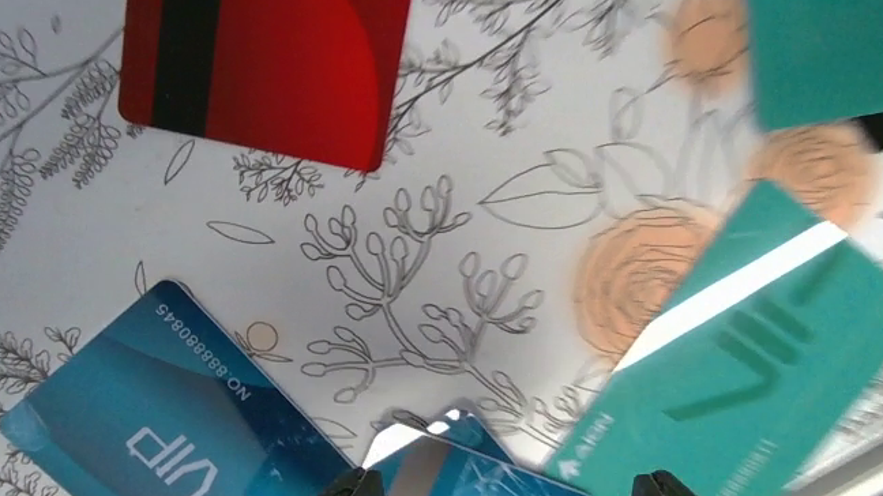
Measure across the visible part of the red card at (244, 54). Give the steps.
True size: about 5.4 cm
Endpoints: (125, 44), (396, 67)
Size in the image = sqrt((396 - 125)^2 + (67 - 44)^2) = 272 px
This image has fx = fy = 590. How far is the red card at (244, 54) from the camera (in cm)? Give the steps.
Distance from the camera = focal length * true size / size in the image = 590 * 5.4 / 272 = 11.7 cm
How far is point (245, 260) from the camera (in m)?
0.126
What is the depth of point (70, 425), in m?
0.131
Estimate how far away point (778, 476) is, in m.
0.143
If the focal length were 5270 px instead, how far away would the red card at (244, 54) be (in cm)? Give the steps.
Distance from the camera = focal length * true size / size in the image = 5270 * 5.4 / 272 = 104.6 cm
